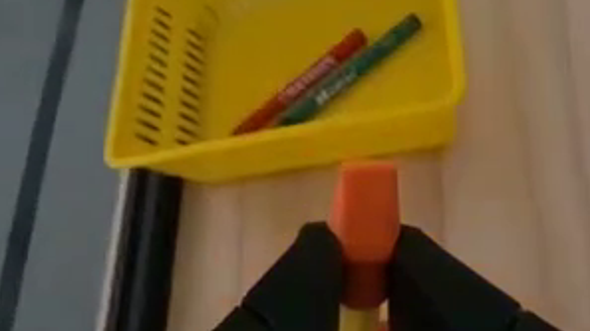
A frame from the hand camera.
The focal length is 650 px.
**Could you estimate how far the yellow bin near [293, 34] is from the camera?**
~32.7 cm

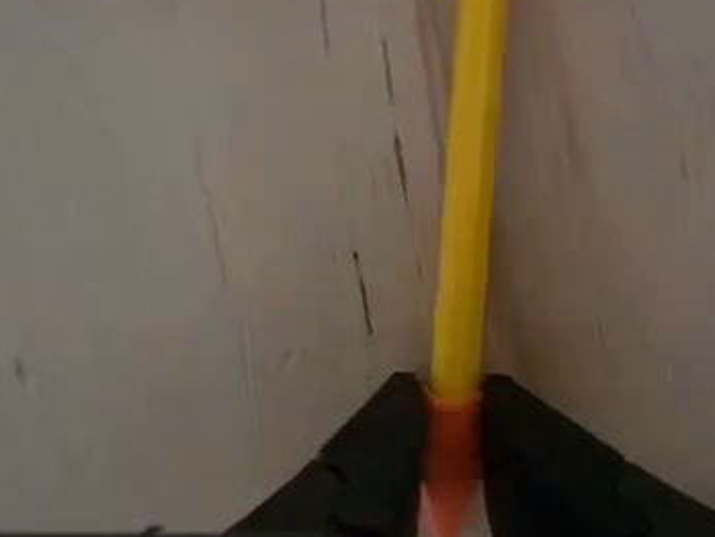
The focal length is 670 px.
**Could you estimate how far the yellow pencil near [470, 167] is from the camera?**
~9.5 cm

